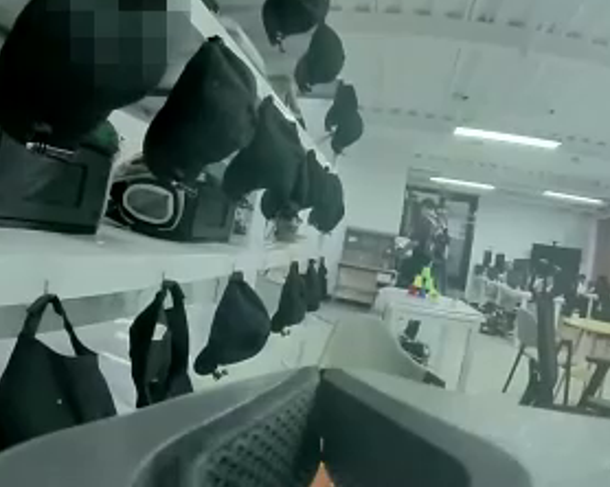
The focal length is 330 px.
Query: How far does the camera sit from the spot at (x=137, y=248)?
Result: roughly 52.8 cm
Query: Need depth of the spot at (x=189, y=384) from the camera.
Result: roughly 58.7 cm
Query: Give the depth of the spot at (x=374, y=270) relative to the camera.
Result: roughly 469.3 cm
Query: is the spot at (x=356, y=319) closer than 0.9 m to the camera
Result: no
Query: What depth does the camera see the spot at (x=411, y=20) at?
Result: roughly 209.0 cm
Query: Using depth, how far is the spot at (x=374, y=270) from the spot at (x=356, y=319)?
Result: roughly 335.2 cm
